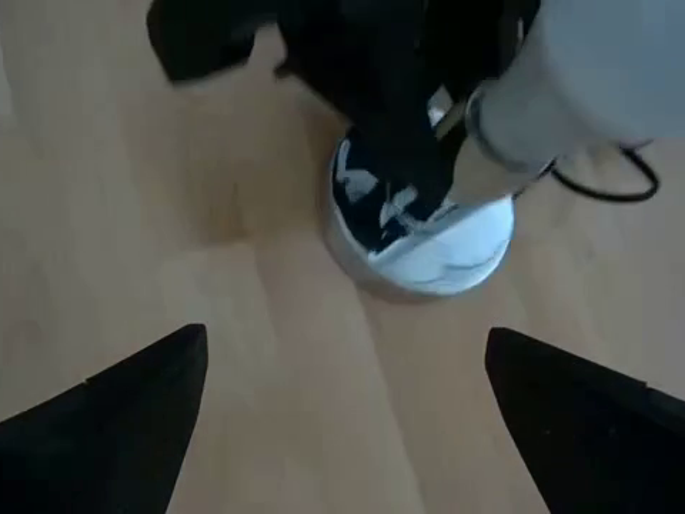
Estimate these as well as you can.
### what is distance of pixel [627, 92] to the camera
Its depth is about 4in.

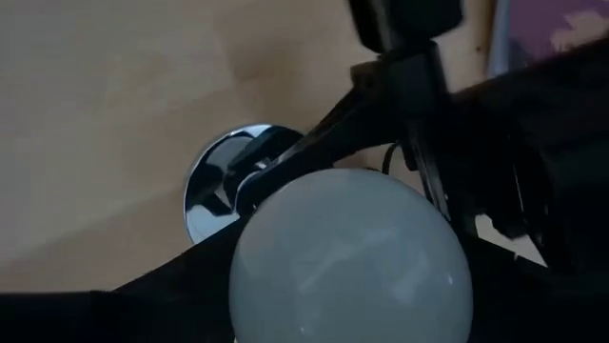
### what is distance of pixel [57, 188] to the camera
Its depth is about 7in.

